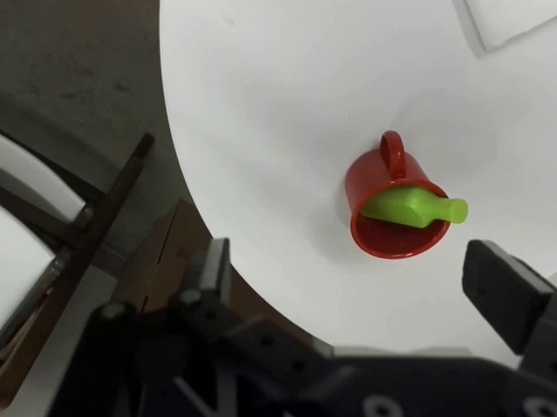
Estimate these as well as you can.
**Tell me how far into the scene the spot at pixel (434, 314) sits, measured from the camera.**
It's 23.5 in away.

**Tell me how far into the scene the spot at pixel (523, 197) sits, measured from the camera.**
It's 19.0 in away.

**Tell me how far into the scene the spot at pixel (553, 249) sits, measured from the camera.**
It's 20.6 in away.

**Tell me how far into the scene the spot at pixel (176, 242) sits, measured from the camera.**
It's 49.8 in away.

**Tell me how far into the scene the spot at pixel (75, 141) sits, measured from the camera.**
It's 54.7 in away.

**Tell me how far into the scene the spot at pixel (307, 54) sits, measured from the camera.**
It's 15.7 in away.

